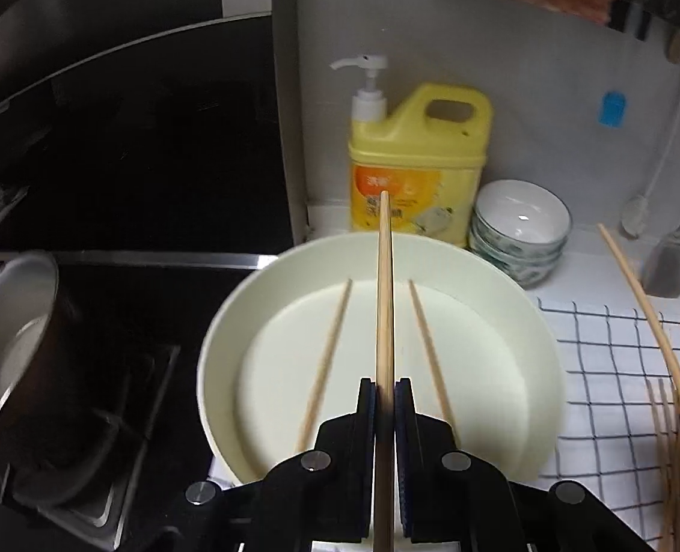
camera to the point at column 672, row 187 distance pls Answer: In this image, the depth of the point at column 672, row 187 is roughly 360 mm.
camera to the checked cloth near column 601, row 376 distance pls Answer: In this image, the depth of the checked cloth near column 601, row 376 is roughly 320 mm.
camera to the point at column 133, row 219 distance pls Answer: In this image, the depth of the point at column 133, row 219 is roughly 447 mm.
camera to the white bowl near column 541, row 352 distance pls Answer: In this image, the depth of the white bowl near column 541, row 352 is roughly 280 mm.
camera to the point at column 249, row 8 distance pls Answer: In this image, the depth of the point at column 249, row 8 is roughly 261 mm.
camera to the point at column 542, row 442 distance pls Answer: In this image, the depth of the point at column 542, row 442 is roughly 225 mm.
